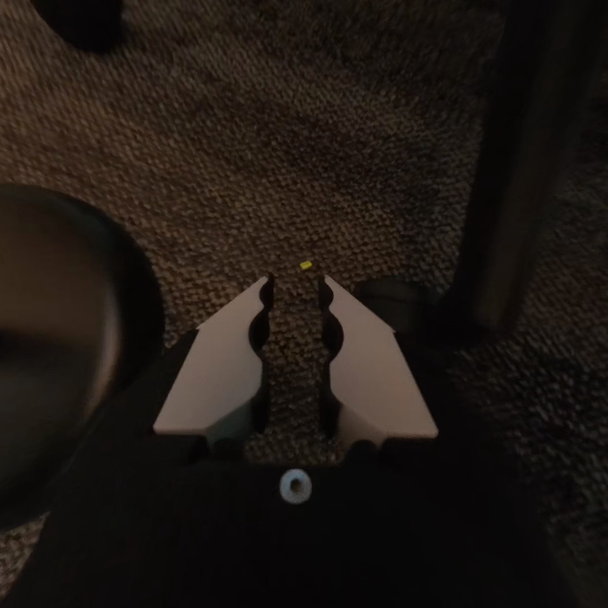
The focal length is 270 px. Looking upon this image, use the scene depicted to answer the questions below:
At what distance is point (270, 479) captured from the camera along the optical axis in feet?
0.168

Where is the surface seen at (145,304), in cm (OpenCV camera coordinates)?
(-11.4, 0.0, 19.0)

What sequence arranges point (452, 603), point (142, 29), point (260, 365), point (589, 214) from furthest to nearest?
1. point (142, 29)
2. point (589, 214)
3. point (260, 365)
4. point (452, 603)

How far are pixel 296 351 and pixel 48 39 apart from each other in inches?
15.18

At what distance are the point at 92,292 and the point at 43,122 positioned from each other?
0.189 metres

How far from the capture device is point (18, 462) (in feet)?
0.490

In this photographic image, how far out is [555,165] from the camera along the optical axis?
0.105 metres

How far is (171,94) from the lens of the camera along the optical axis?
24.5cm

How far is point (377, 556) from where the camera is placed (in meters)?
0.043

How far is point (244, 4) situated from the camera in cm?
27.3

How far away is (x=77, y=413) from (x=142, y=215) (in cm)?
15.1

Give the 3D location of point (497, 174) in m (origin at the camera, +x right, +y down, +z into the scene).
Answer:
(0.081, -0.054, 0.114)

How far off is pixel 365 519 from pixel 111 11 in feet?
1.306

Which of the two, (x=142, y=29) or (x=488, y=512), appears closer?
(x=488, y=512)

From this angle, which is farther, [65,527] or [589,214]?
[589,214]

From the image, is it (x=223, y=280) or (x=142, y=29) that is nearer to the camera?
(x=223, y=280)

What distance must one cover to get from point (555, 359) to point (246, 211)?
0.876ft

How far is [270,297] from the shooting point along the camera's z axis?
0.121m

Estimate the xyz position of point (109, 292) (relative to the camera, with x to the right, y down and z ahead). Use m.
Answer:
(-0.131, -0.008, 0.177)

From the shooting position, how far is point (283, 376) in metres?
0.196

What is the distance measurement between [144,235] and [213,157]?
0.299 ft

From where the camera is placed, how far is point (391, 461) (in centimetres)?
6.4

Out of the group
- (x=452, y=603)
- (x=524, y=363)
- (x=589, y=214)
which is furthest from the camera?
(x=589, y=214)
